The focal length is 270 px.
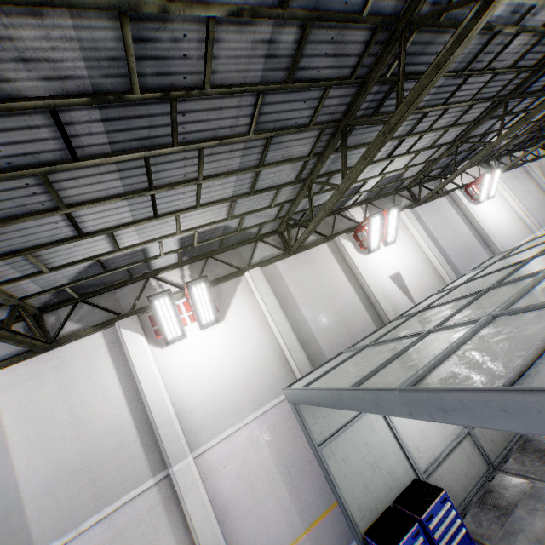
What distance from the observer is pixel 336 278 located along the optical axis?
401 inches

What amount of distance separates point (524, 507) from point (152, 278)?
1042 cm

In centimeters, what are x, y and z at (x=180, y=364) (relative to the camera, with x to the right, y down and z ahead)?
(-257, 257, 759)

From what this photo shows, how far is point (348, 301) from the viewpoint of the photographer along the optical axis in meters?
9.95

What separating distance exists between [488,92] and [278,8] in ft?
28.2

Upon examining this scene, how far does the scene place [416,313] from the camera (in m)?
7.15

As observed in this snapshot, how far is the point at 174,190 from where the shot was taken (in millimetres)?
5531

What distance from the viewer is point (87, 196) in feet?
15.1

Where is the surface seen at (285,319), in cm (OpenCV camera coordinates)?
(42, 152, 874)

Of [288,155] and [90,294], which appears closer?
[288,155]

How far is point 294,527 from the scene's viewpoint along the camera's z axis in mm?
6934

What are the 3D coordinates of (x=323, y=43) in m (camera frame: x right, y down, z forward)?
(0.77, -3.50, 4.15)

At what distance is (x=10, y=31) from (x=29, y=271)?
463 cm

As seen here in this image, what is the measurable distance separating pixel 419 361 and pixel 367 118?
5560 mm

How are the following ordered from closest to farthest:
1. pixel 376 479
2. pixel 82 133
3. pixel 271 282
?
pixel 82 133, pixel 376 479, pixel 271 282

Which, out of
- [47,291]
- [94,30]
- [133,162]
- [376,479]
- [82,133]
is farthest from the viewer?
[47,291]

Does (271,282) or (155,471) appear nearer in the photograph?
(155,471)

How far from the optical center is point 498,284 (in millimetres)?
5348

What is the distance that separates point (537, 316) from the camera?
3.08m

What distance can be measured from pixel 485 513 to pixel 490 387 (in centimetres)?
661

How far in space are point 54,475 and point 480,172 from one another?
2231cm

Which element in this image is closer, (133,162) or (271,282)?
(133,162)

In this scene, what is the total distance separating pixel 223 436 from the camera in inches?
285
